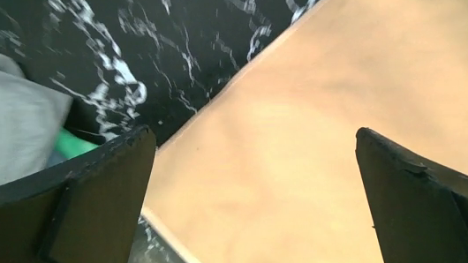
**Question:** How far is the fingertip position from the grey cloth at pixel x=22, y=114?
A) 0.23 metres B) 0.16 metres
**Answer:** A

